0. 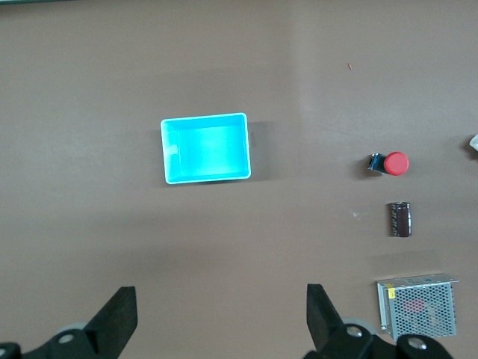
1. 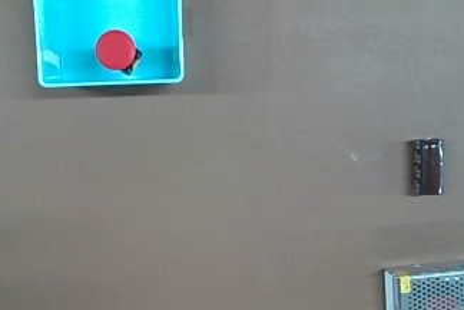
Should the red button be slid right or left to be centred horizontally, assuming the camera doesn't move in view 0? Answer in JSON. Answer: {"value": "left"}
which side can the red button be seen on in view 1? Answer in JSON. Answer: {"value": "left"}
